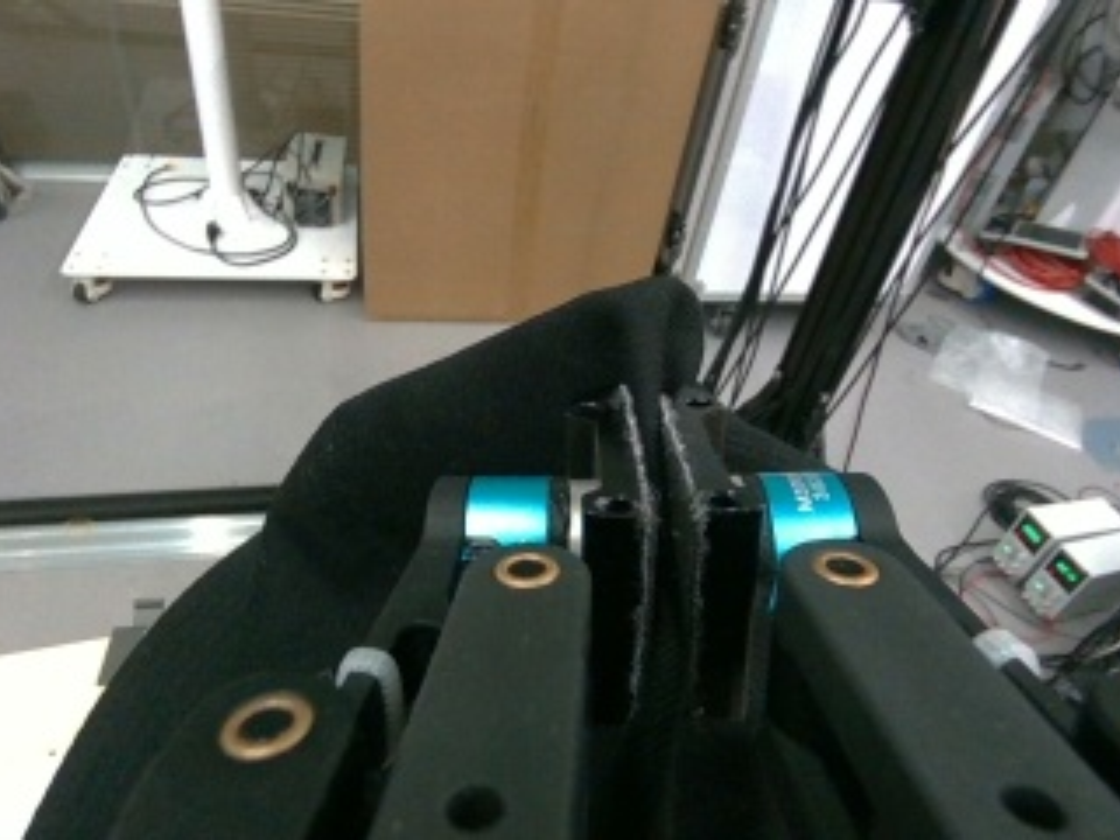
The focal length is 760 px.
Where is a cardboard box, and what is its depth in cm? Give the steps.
Position in the image: (526, 99)
Endpoints: (362, 161), (677, 161)
Size in the image = 677 - 362 = 315 px
Real size ~ 73.0 cm
Depth = focal length * real size / size in the image = 760 * 73.0 / 315 = 176.1 cm
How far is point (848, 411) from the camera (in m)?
1.979
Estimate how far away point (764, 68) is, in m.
1.693
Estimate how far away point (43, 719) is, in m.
0.484
